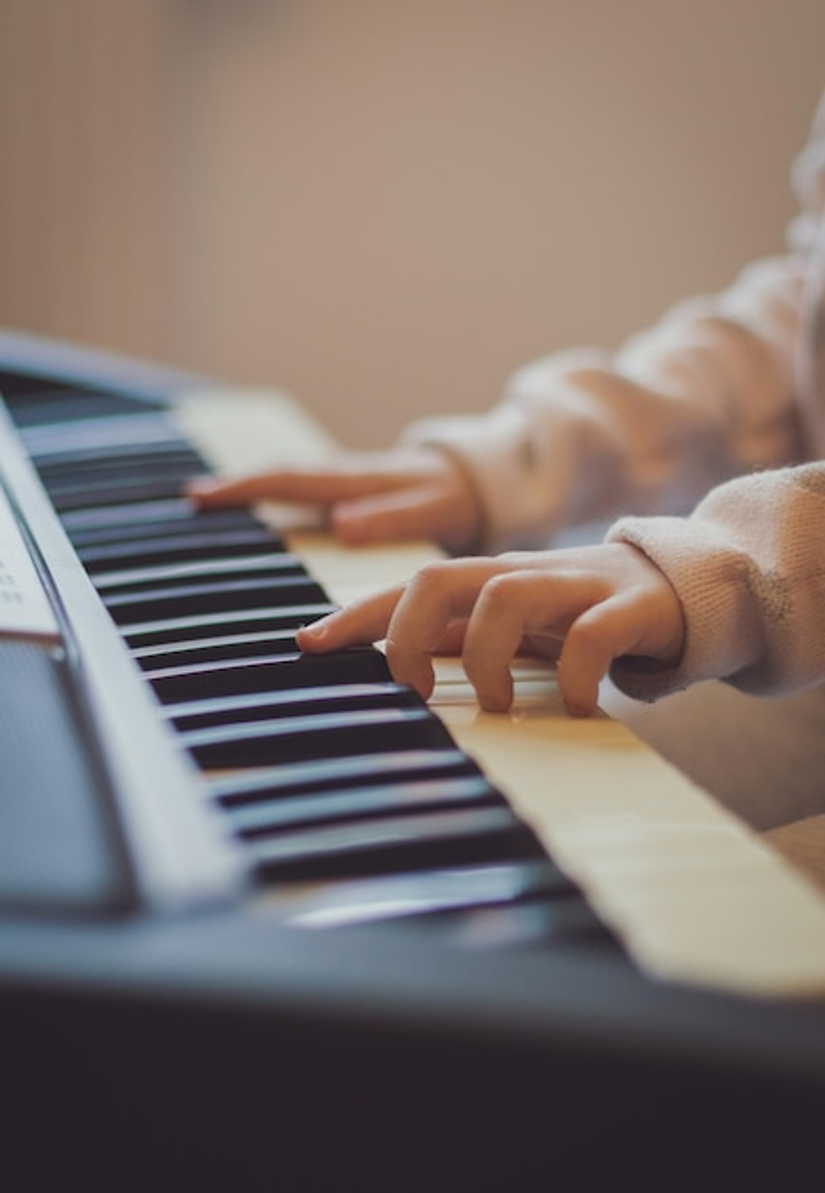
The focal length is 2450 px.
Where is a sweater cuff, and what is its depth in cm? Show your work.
Position in the image: (700, 603)
Edges: (684, 519), (696, 683)
Size in the image = √((696 − 684)² + (683 − 519)²) = 164 px
True size ≈ 5.8 cm
Depth = focal length × true size ÷ size in the image = 2450 × 5.8 ÷ 164 = 86.6 cm
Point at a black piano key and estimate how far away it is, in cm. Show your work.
Position in the image: (393, 845)
Edges: (252, 856), (530, 833)
Size in the image = √((530 − 252)² + (856 − 833)²) = 279 px
True size ≈ 8.3 cm
Depth = focal length × true size ÷ size in the image = 2450 × 8.3 ÷ 279 = 72.9 cm
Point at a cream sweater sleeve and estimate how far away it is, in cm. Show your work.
Position in the image: (639, 414)
Edges: (479, 490), (795, 342)
Size in the image = √((795 − 479)² + (490 − 342)²) = 349 px
True size ≈ 16.8 cm
Depth = focal length × true size ÷ size in the image = 2450 × 16.8 ÷ 349 = 117.9 cm
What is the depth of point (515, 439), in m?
1.160
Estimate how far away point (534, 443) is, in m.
1.162
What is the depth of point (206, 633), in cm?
89.5
